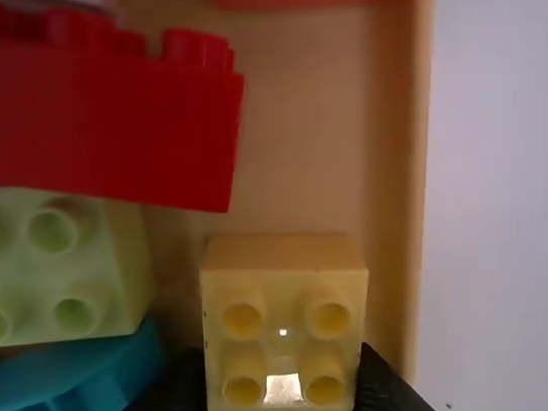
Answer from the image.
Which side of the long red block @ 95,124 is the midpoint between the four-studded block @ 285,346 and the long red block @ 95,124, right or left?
right
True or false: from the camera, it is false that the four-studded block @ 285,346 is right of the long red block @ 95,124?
false
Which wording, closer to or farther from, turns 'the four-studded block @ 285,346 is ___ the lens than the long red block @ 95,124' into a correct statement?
farther from
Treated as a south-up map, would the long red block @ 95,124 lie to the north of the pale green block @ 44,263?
no
